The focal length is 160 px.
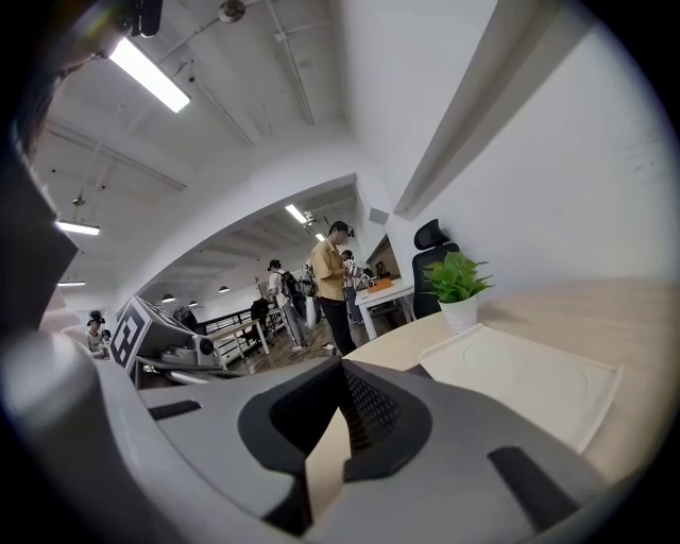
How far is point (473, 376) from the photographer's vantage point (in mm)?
148

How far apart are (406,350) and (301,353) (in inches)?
101.08

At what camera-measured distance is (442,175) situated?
2.754ft

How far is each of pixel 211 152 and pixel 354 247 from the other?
4847 millimetres

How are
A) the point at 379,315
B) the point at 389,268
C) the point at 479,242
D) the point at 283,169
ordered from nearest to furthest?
the point at 479,242 < the point at 379,315 < the point at 283,169 < the point at 389,268

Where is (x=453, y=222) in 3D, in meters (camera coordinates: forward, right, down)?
(0.932, 0.765, -0.351)

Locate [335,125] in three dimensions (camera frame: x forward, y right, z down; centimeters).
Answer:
(175.7, -7.6, -206.3)

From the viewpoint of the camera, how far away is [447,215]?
956mm

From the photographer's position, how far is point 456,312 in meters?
0.354

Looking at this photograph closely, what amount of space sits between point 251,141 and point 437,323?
9.690 feet

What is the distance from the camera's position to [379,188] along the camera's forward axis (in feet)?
5.352

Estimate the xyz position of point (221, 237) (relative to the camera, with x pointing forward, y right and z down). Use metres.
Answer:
(2.089, -1.822, -0.561)

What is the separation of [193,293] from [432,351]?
7.645 meters

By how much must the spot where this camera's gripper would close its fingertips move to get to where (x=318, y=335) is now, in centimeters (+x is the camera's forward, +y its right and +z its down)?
(327.6, -48.8, 129.8)

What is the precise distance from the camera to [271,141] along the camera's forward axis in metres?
1.824

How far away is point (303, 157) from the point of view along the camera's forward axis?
1788 millimetres

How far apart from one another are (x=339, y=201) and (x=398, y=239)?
8.565 feet

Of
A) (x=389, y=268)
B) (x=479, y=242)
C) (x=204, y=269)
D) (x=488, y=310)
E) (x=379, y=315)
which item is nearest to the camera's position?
(x=488, y=310)

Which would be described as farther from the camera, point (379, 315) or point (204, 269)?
point (204, 269)

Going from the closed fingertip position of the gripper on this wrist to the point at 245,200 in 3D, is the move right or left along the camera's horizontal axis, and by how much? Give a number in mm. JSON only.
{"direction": "left", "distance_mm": 1264}

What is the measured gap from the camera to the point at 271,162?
1.824 meters

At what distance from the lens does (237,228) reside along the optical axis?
2064 millimetres

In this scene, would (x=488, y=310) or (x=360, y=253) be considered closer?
(x=488, y=310)

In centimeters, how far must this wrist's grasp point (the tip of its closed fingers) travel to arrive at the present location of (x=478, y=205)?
101.0

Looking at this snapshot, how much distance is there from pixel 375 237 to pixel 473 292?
291.6 cm

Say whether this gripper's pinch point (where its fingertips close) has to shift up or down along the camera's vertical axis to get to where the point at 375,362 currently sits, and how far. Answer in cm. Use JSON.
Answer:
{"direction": "down", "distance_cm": 19.7}

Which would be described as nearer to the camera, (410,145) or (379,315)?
(410,145)
